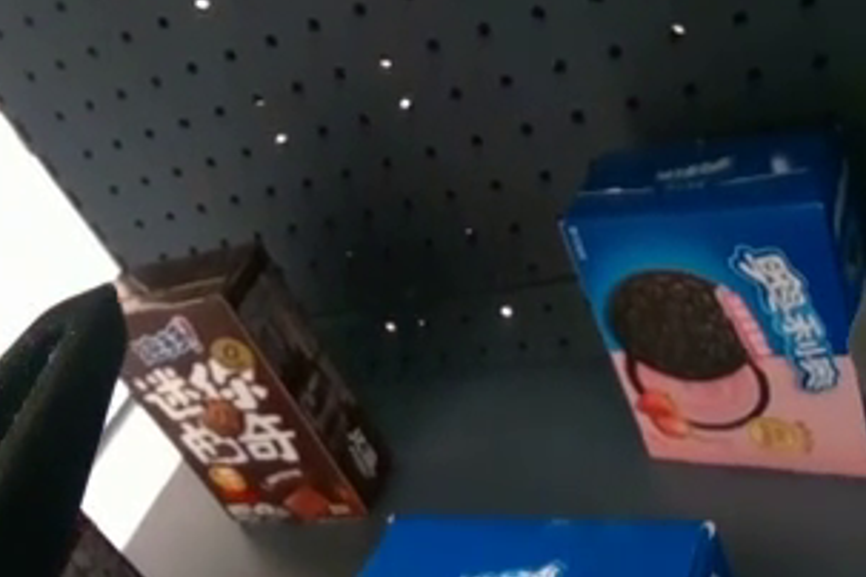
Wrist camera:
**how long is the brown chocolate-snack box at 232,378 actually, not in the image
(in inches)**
6.2 inches

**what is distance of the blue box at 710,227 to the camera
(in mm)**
323 millimetres

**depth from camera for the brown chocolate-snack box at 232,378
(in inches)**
17.4 inches

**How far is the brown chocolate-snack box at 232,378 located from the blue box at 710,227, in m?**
0.229 metres

